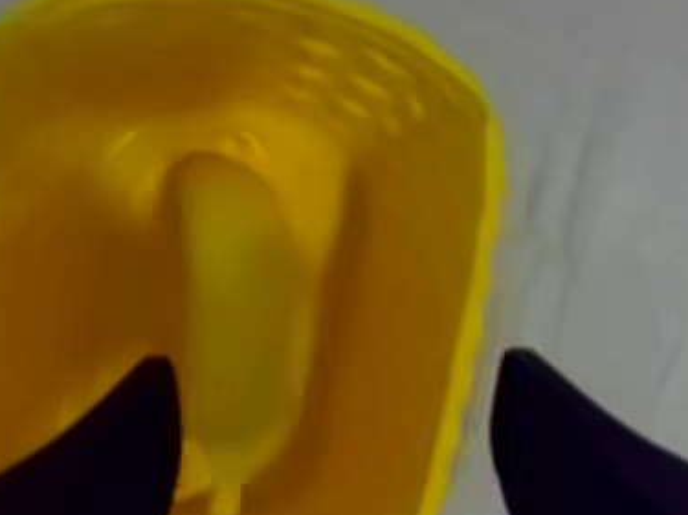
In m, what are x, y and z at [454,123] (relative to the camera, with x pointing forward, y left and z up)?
(0.226, -0.036, 0.043)

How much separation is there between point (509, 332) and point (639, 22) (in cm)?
18.9

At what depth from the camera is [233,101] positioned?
294mm

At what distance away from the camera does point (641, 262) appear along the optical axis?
0.34 m

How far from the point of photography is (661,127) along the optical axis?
35.1cm

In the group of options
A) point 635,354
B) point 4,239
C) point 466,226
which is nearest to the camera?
point 466,226

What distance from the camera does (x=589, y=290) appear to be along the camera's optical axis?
0.34 meters

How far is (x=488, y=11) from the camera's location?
13.80 inches

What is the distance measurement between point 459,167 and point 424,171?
0.03 m

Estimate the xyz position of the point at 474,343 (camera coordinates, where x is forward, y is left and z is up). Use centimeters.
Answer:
(20.6, -3.8, -2.5)

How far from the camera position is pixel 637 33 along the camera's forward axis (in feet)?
1.17

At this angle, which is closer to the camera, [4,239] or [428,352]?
[428,352]

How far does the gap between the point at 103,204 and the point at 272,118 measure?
0.281 feet

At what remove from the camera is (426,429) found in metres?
0.21

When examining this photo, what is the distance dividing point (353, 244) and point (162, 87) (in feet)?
0.34

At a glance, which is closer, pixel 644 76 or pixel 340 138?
pixel 340 138

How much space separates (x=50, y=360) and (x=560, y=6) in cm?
31.1

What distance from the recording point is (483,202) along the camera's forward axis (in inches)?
8.32

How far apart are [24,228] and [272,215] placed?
4.26 inches

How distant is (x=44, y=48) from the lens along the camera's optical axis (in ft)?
0.77

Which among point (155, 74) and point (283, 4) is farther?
point (155, 74)

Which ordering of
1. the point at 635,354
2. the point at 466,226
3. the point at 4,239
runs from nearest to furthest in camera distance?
1. the point at 466,226
2. the point at 4,239
3. the point at 635,354

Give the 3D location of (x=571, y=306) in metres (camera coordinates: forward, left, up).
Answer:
(0.337, -0.112, -0.025)
